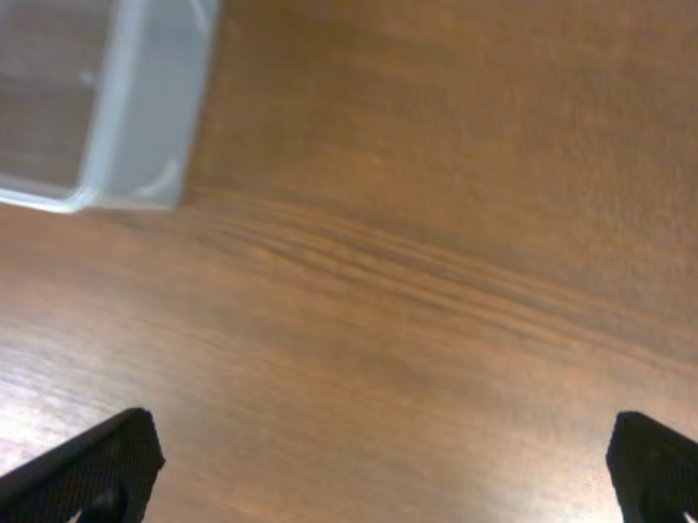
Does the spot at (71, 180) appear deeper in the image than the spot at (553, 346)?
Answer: Yes.
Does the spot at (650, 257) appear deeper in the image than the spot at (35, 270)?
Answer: No.
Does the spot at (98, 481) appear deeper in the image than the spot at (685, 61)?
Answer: No.
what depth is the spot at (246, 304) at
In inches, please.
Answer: Maybe 12.9 inches.
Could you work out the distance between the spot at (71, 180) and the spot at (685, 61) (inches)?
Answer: approx 16.5 inches
